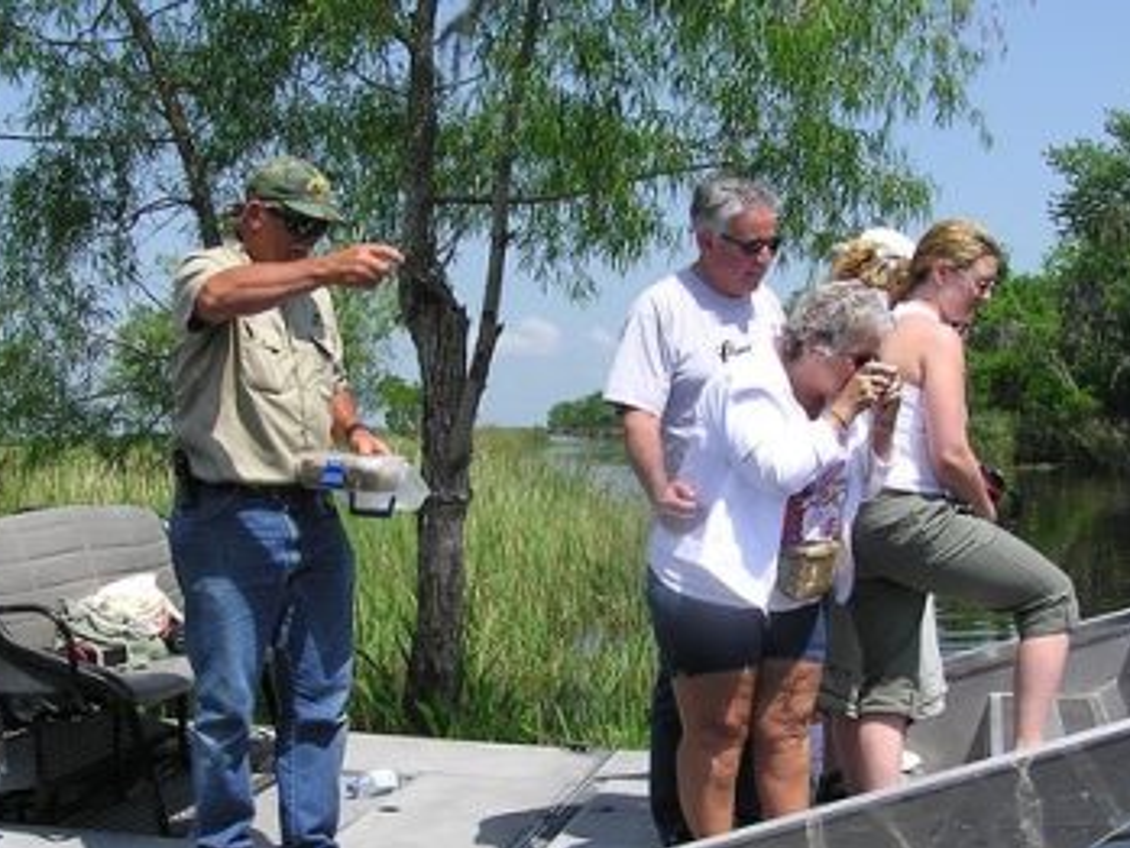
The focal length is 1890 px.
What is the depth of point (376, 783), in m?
6.36
